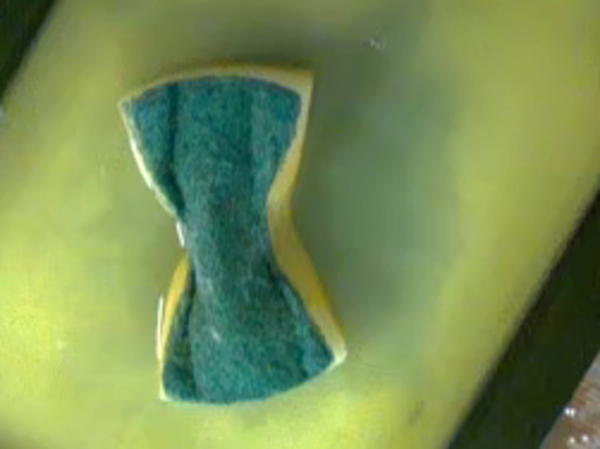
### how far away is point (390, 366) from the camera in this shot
roughly 0.251 m

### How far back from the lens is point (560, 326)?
roughly 0.229 m

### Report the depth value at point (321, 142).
roughly 0.238 m

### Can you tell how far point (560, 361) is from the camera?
roughly 0.222 m

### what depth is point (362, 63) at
roughly 0.234 m

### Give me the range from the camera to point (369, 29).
roughly 0.232 m

